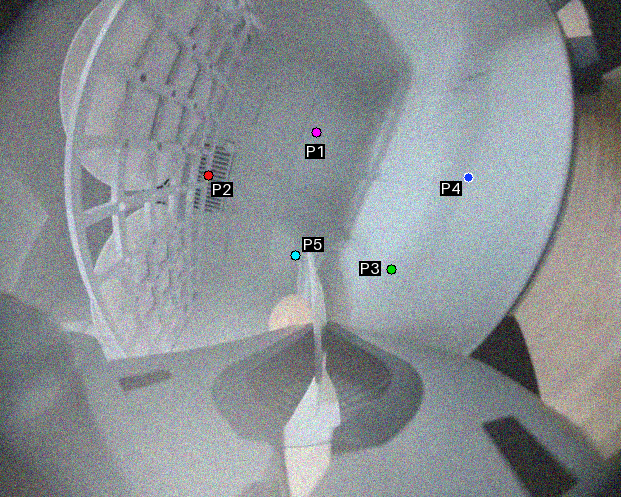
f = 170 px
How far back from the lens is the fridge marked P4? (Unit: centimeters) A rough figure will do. 5
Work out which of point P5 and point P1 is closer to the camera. point P1
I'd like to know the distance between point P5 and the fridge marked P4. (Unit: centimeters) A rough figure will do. 22
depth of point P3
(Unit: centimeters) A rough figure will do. 9
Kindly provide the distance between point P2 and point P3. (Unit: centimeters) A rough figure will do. 23
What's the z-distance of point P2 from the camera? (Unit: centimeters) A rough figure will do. 19
